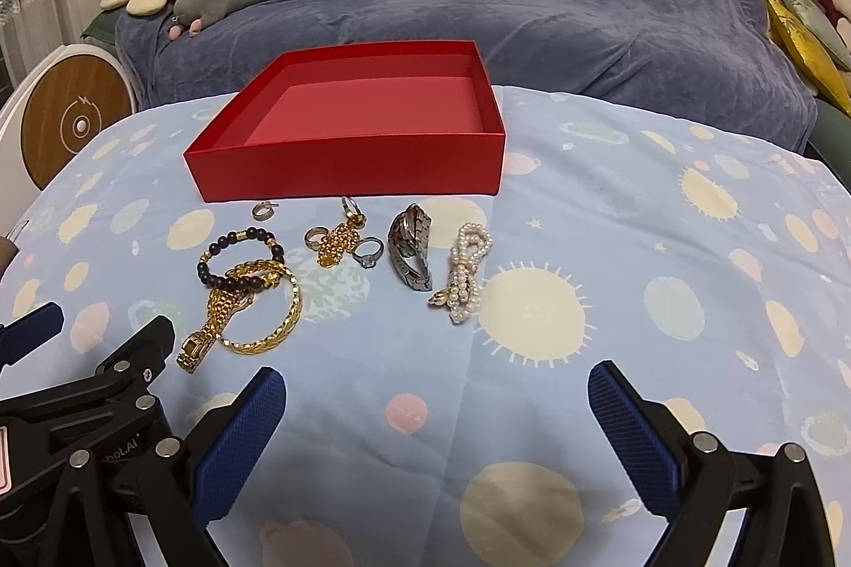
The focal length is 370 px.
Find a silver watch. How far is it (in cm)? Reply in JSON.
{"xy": [411, 246], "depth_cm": 22.1}
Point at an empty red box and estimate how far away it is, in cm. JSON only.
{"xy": [349, 168], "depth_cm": 24.7}
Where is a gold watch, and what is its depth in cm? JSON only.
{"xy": [210, 328], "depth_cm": 18.6}
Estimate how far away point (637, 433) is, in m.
0.076
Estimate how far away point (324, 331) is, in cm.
19.1
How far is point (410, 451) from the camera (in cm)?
14.8
